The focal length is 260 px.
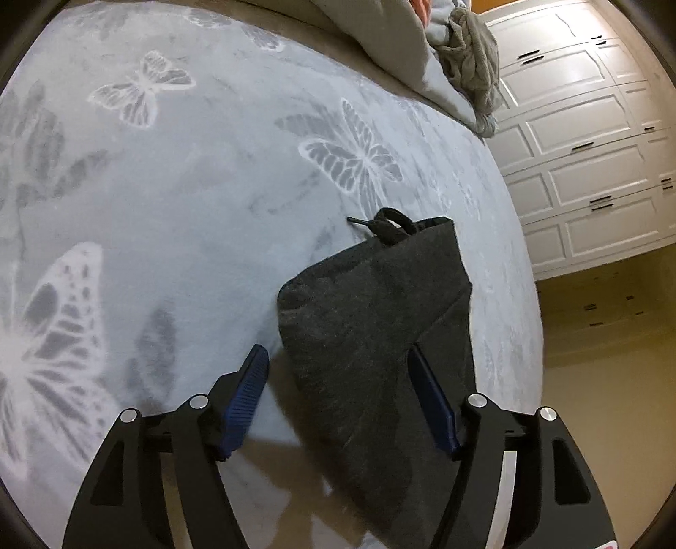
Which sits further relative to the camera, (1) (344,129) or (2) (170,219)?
(1) (344,129)

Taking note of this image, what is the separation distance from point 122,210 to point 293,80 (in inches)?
6.52

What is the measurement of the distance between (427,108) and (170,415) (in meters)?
0.63

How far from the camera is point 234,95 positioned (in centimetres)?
11.9

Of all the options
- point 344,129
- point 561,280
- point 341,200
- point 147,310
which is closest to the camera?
point 147,310

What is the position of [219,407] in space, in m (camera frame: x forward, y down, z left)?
(0.068, 0.039, 0.037)

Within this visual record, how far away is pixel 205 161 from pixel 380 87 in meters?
0.32

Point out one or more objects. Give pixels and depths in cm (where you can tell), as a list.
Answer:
- butterfly-print bedspread (169,190): 8.9 cm
- dark grey pants (376,321)
- blanket (178,220): 9.0 cm

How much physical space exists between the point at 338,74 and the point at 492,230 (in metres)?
0.52

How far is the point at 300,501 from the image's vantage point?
9.8 cm

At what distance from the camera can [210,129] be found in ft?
0.35

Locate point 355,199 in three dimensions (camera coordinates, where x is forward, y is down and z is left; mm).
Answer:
(177, -58, -11)

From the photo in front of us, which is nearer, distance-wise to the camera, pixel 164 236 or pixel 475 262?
pixel 164 236

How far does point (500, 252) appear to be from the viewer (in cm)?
57.8

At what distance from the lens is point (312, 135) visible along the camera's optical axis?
16.0 centimetres

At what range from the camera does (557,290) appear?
3.06 meters

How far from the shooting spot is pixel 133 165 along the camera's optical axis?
3.01 inches

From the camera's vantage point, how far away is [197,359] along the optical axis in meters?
0.09
